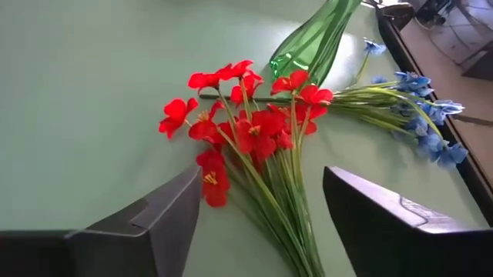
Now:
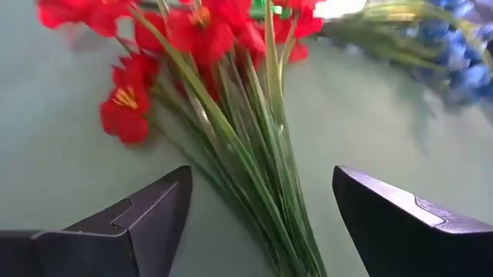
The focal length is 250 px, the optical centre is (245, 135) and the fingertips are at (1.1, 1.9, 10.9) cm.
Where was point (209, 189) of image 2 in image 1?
[260, 234]
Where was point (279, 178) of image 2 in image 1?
[300, 224]
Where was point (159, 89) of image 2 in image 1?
[227, 168]
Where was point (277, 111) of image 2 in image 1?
[299, 184]
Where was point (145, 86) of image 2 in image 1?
[221, 170]
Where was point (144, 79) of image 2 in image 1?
[220, 164]
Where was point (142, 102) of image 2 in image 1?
[220, 181]
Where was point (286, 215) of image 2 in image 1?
[304, 245]
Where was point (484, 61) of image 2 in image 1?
[438, 133]
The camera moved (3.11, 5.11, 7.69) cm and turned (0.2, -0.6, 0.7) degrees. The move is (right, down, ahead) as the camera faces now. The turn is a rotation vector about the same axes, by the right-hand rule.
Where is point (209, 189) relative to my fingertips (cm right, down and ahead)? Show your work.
Same point in image 1: (260, 234)
Lens distortion: small
Corrected for the turn = (260, 234) rotated by (-0.2, 0.6, -0.7) degrees = (264, 235)
Shift in x = 264 − 209 = 55 px
Pixels from centre = 264 − 245 = 19 px
Depth = (focal length × move right − pixels from centre × move ahead) ÷ shift = (250 × 3.11 − 19 × 7.69) ÷ 55 = (777.5 − 146.11) ÷ 55 = 631.39 ÷ 55 = 11.5 cm
Right of the camera = (x − centre x) × depth ÷ focal length = (209 − 245) × 11.5 ÷ 250 = -1.7 cm
Down from the camera = (y − centre y) × depth ÷ focal length = (189 − 135) × 11.5 ÷ 250 = 2.5 cm
From the fingertips = (right, down, depth) − fingertips = (-1.7, 2.5, 11.5) − (1.1, 1.9, 10.9) = (-2.8, 0.6, 0.6) cm
Between the fingers? maybe
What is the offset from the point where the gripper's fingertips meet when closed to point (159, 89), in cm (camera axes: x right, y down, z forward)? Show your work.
Same point in image 1: (227, 168)
Lens distortion: small
Corrected for the turn = (227, 168) rotated by (-0.2, 0.6, -0.7) degrees = (230, 169)
Shift in y = 169 − 89 = 80 px
Pixels from centre = 169 − 135 = 34 px
Depth = (focal length × move down − pixels from centre × move ahead) ÷ shift = (250 × 5.11 − 34 × 7.69) ÷ 80 = (1277.5 − 261.46) ÷ 80 = 1016.04 ÷ 80 = 12.7 cm
Right of the camera = (x − centre x) × depth ÷ focal length = (159 − 245) × 12.7 ÷ 250 = -4.4 cm
Down from the camera = (y − centre y) × depth ÷ focal length = (89 − 135) × 12.7 ÷ 250 = -2.3 cm
From the fingertips = (right, down, depth) − fingertips = (-4.4, -2.3, 12.7) − (1.1, 1.9, 10.9) = (-5.5, -4.2, 1.8) cm
Between the fingers? no
